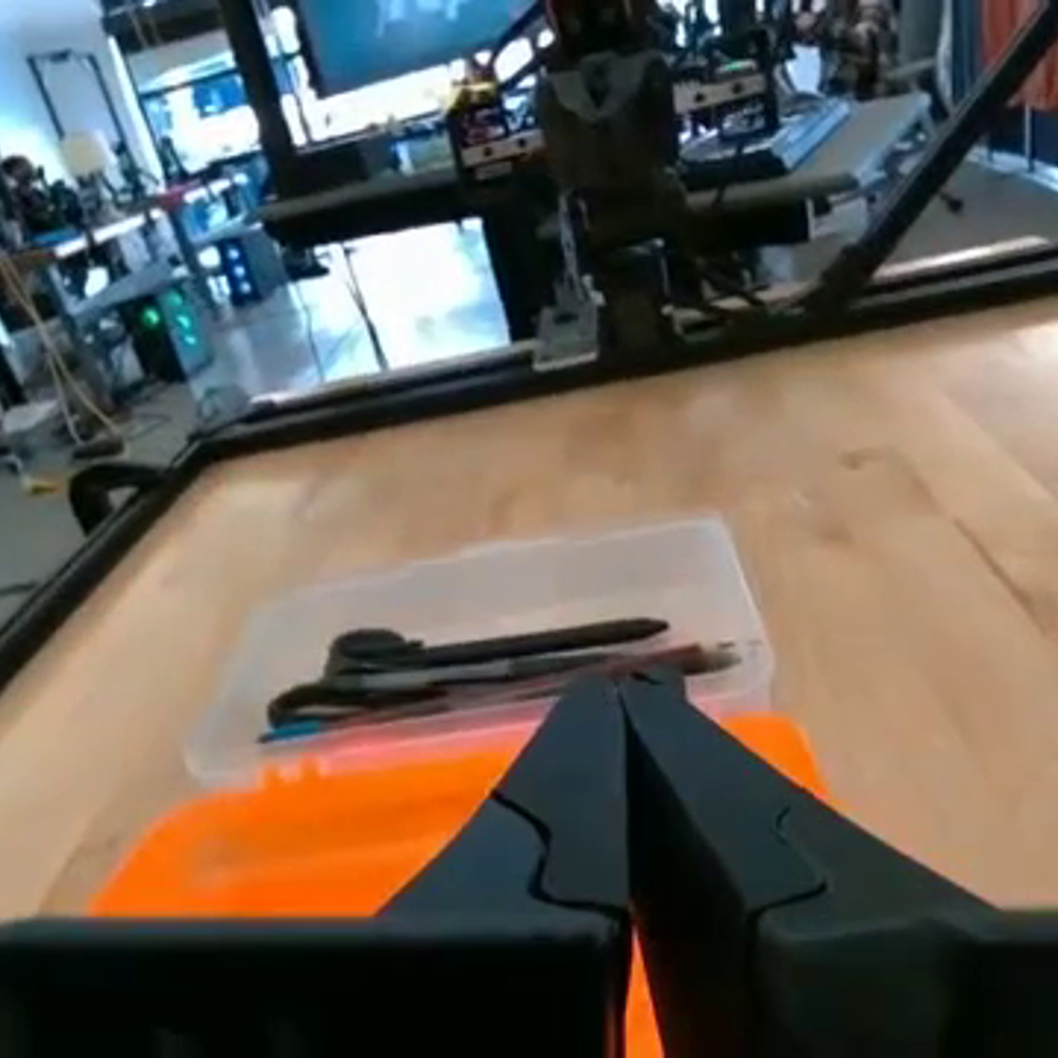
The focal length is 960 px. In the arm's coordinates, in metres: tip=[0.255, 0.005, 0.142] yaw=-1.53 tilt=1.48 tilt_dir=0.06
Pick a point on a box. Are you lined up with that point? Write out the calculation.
Box: pixel (539, 589)
Going straight down, the gripper lands: below the picture
Error right in the picture ≈ -0.032 m
Error up in the picture ≈ 0.301 m
Picture right, in the arm's axes = (cos(yaw), sin(yaw)) = (cos(-1.53), sin(-1.53)) = (0.041, -0.999)
Picture up, in the arm's axes = (-sin(yaw), cos(yaw)) = (0.999, 0.041)
Move = error right × picture right + error up × picture up = -0.032 × (0.041, -0.999) + 0.301 × (0.999, 0.041) = (0.299, 0.044) m
Goal = tip + move = (0.255, 0.005) + (0.299, 0.044) = (0.554, 0.049) m
Distance to move = √(0.299² + 0.044²) = 0.302 m
Lined up (within 0.02 m)? 0.302 ≥ 0.02, so no
